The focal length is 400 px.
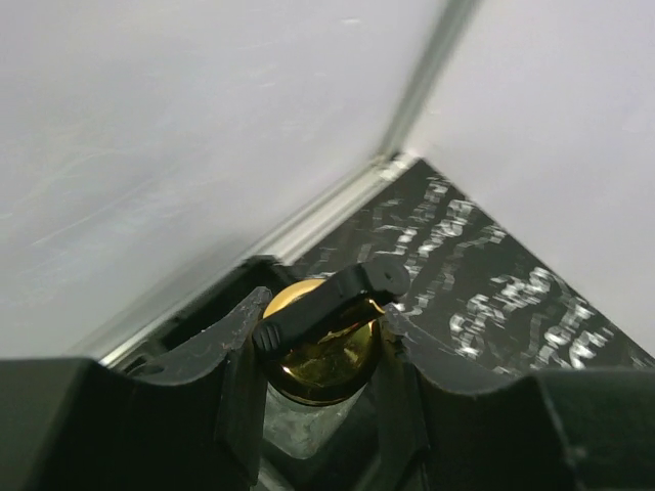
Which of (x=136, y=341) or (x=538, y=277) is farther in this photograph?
(x=538, y=277)

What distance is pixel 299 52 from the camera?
0.331 m

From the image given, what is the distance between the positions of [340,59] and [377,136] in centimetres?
26.4

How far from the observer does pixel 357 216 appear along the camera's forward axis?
1.947 feet

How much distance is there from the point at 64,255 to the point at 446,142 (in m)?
0.526

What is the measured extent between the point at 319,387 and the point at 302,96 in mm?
335

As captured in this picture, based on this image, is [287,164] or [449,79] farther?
[449,79]

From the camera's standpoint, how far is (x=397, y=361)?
8.2 cm

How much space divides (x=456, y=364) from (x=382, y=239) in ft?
1.671

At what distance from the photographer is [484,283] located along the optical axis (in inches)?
23.01

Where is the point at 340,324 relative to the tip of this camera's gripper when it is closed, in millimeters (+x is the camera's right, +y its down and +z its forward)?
(5, 0, -47)

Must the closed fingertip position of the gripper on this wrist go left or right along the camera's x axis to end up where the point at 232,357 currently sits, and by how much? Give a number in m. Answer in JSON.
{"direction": "left", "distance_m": 0.018}

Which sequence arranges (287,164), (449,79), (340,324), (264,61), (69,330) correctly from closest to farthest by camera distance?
(340,324) < (264,61) < (69,330) < (287,164) < (449,79)

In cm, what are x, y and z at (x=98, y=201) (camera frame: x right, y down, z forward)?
(-16.5, -3.5, 28.3)

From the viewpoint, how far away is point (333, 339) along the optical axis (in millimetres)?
107

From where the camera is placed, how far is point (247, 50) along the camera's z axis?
28.5 cm

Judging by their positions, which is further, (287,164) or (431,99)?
(431,99)

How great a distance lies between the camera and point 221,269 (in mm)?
557

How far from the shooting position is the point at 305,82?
372mm

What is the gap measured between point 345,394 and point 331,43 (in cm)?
33.3

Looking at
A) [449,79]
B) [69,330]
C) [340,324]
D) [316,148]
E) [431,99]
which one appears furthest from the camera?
[431,99]

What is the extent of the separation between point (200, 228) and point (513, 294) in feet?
1.475

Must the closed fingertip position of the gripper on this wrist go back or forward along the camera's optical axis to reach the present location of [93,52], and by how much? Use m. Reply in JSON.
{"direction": "forward", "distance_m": 0.055}

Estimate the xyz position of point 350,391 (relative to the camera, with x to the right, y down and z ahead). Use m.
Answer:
(0.006, 0.039, 0.110)

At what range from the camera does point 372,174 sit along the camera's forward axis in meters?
0.666

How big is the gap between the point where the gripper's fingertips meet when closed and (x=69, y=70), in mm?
179

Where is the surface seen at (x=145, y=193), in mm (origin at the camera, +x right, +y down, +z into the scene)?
(-146, -44, 317)
